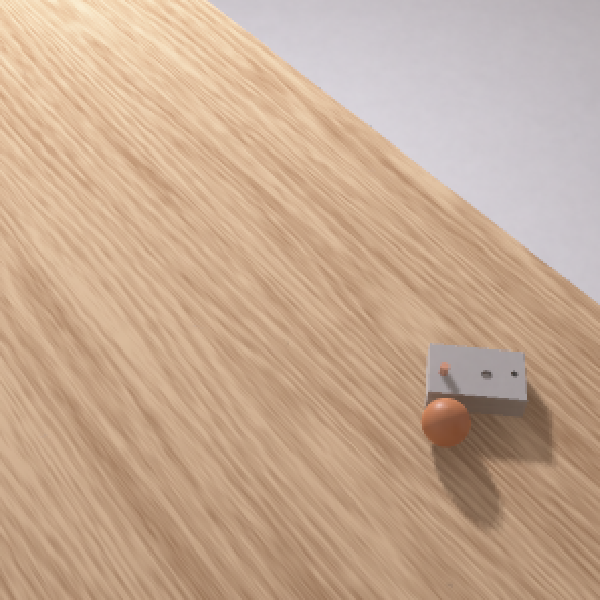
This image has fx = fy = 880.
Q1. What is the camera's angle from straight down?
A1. Approx. 42 deg

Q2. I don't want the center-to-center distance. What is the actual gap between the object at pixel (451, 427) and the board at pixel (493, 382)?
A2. Approx. 5 millimetres

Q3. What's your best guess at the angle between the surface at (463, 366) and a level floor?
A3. Approx. 0 deg

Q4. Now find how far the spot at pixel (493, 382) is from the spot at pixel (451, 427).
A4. Approx. 50 millimetres

